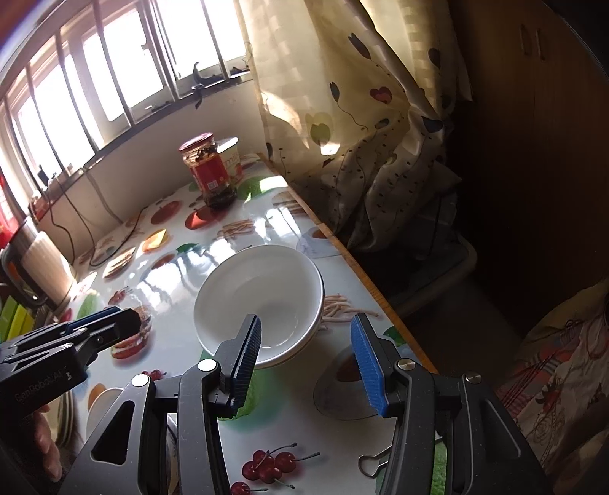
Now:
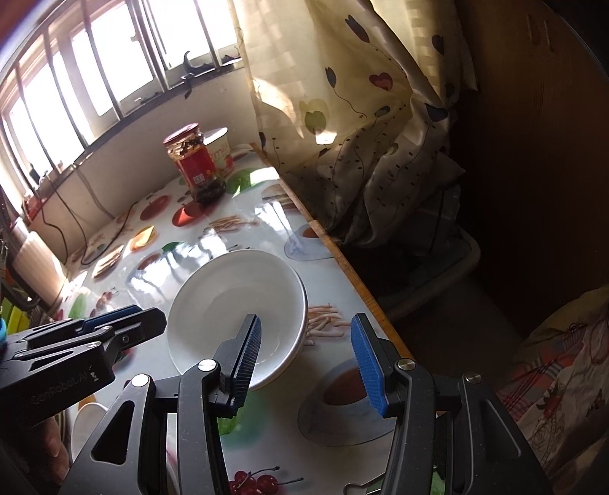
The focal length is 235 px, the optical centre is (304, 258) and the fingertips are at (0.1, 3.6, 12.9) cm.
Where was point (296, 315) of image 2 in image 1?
[313, 301]
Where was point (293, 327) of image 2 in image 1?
[310, 312]
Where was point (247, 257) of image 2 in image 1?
[267, 251]
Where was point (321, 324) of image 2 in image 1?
[332, 312]
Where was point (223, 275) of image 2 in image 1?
[246, 268]
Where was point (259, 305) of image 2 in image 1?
[278, 294]
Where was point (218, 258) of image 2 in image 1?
[239, 253]
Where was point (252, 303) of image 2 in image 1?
[273, 292]
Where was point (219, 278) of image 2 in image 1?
[242, 271]
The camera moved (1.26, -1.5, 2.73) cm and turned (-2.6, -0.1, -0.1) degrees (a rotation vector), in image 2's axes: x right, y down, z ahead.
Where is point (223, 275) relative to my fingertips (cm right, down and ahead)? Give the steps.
In image 1: (246, 268)
Lens distortion: too large to triangulate
Depth by eye ≈ 18.3 cm
Right of the camera ≈ -6.6 cm
Down from the camera ≈ 1.4 cm
From the fingertips = (right, down, depth) − fingertips = (-6.6, 1.4, 18.3) − (0.1, 3.6, 12.9) = (-6.7, -2.2, 5.4) cm
Is that point where the fingertips would close? no
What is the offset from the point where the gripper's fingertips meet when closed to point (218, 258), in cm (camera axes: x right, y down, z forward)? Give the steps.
In image 1: (239, 253)
Lens distortion: too large to triangulate
Depth by eye ≈ 18.4 cm
Right of the camera ≈ -7.1 cm
Down from the camera ≈ 0.0 cm
From the fingertips = (right, down, depth) − fingertips = (-7.1, 0.0, 18.4) − (0.1, 3.6, 12.9) = (-7.2, -3.6, 5.5) cm
Is that point where the fingertips would close? no
